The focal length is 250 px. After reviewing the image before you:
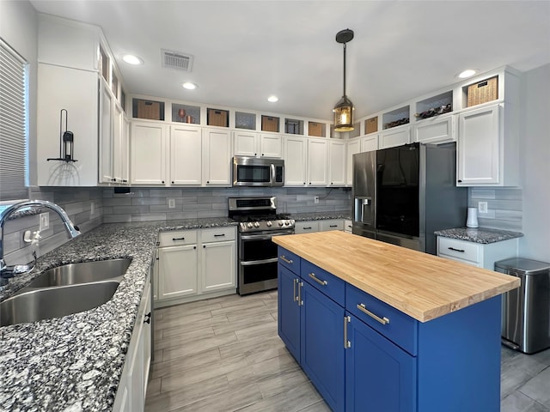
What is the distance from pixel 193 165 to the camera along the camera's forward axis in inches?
128

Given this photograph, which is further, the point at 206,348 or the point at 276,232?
the point at 276,232

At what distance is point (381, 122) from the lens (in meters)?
3.62

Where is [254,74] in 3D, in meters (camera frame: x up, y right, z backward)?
(1.34, -0.20, -2.49)

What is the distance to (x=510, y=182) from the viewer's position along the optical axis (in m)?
2.40

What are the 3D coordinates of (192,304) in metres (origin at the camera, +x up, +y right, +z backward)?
(-1.20, -1.00, -3.00)

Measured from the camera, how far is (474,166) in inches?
99.9

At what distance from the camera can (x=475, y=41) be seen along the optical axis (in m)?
1.95

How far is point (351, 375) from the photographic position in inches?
50.3

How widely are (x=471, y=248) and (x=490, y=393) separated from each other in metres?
1.45

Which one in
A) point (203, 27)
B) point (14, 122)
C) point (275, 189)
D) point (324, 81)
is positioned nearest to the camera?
point (14, 122)

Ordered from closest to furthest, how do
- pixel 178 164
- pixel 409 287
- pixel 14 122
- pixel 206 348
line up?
pixel 409 287, pixel 14 122, pixel 206 348, pixel 178 164

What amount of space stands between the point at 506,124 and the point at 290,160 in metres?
2.46

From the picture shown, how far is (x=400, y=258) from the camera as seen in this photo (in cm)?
149

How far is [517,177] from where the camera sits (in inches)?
96.8

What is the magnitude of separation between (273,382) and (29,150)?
7.34 feet

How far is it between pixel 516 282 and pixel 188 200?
336 centimetres

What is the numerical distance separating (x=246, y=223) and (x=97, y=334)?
2390 mm

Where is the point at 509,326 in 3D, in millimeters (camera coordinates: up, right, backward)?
(-1082, 2099, -2199)

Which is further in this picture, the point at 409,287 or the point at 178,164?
the point at 178,164

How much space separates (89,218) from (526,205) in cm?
441

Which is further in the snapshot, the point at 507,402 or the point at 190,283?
the point at 190,283

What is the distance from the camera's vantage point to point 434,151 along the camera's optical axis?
8.36 ft
